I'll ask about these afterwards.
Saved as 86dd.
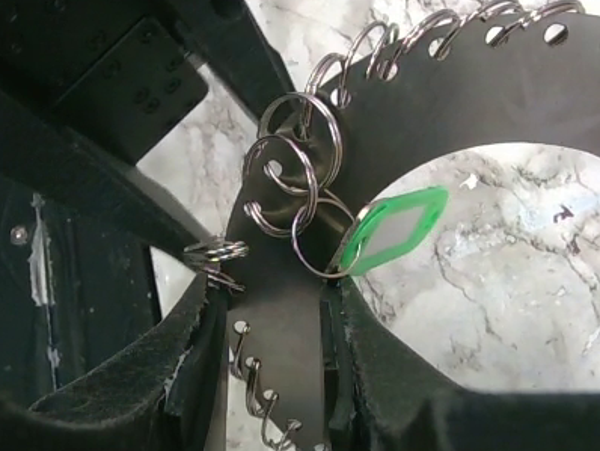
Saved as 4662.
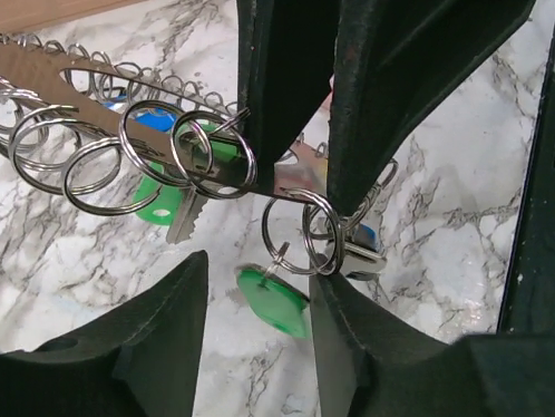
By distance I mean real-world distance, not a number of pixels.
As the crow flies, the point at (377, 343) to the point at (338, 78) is 59 mm.
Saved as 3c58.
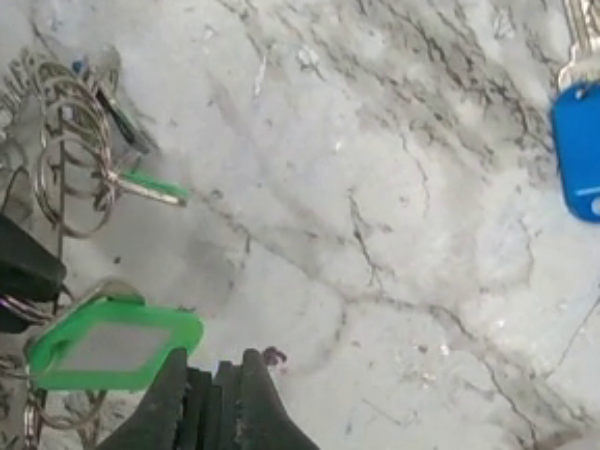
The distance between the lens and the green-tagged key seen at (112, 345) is 162 mm.
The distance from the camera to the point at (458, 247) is 288 mm.
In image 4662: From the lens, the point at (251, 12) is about 114 mm away.
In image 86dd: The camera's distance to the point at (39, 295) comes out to 341 mm.
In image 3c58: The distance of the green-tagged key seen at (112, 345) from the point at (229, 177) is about 128 mm.
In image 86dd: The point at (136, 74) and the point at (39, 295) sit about 216 mm from each other.
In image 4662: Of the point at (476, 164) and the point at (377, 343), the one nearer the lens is the point at (377, 343).
